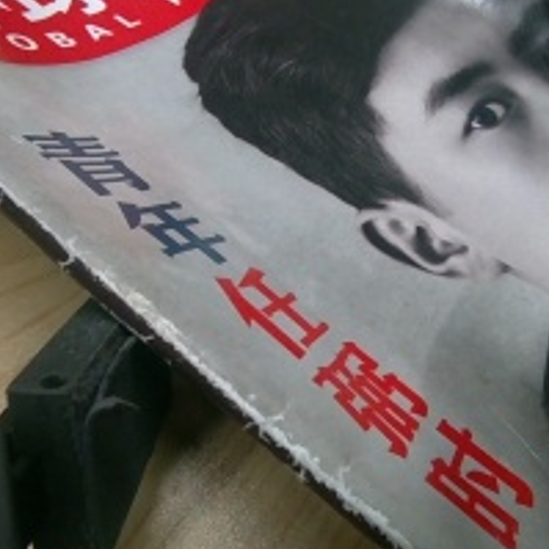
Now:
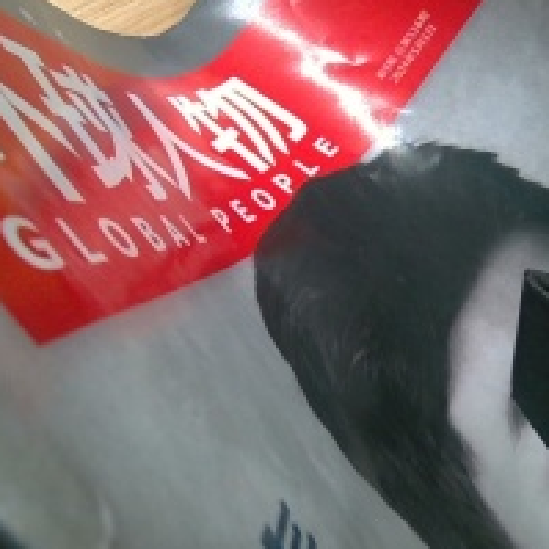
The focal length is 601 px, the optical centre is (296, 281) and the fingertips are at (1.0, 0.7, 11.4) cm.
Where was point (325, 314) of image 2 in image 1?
[261, 40]
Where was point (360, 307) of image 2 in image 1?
[299, 32]
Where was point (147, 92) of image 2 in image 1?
out of view
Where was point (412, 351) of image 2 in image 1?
[343, 59]
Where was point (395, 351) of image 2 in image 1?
[326, 59]
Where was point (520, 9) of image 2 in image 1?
out of view
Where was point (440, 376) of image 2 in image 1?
[366, 74]
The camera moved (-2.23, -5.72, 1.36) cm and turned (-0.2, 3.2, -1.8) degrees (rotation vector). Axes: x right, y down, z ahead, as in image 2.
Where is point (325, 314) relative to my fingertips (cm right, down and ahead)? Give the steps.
Same point in image 1: (261, 40)
Lens distortion: small
Corrected for the turn = (261, 40) rotated by (0.2, -3.2, 1.8) degrees = (235, 35)
Parallax in y = 35 - 314 = -279 px
Pixels from centre = 35 - 281 = -246 px
Depth = (focal length * move down - pixels from centre * move ahead) / parallax = (601 * (-5.72) - (-246) * 1.36) / (-279) = (-3437.72 - (-334.56)) / (-279) = -3103.16 / (-279) = 11.1 cm
Right of the camera = (x - centre x) * depth / focal length = (325 - 296) * 11.1 / 601 = 0.5 cm
Down from the camera = (y - centre y) * depth / focal length = (314 - 281) * 11.1 / 601 = 0.6 cm
From the fingertips = (right, down, depth) - fingertips = (0.5, 0.6, 11.1) - (1.0, 0.7, 11.4) = (-0.5, -0.1, -0.3) cm
Between the fingers? yes
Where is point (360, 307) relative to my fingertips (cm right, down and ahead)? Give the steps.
Same point in image 1: (299, 32)
Lens distortion: small
Corrected for the turn = (299, 32) rotated by (0.2, -3.2, 1.8) degrees = (273, 29)
Parallax in y = 29 - 307 = -278 px
Pixels from centre = 29 - 281 = -252 px
Depth = (focal length * move down - pixels from centre * move ahead) / parallax = (601 * (-5.72) - (-252) * 1.36) / (-278) = (-3437.72 - (-342.72)) / (-278) = -3095 / (-278) = 11.1 cm
Right of the camera = (x - centre x) * depth / focal length = (360 - 296) * 11.1 / 601 = 1.2 cm
Down from the camera = (y - centre y) * depth / focal length = (307 - 281) * 11.1 / 601 = 0.5 cm
From the fingertips = (right, down, depth) - fingertips = (1.2, 0.5, 11.1) - (1.0, 0.7, 11.4) = (0.2, -0.2, -0.3) cm
Between the fingers? yes
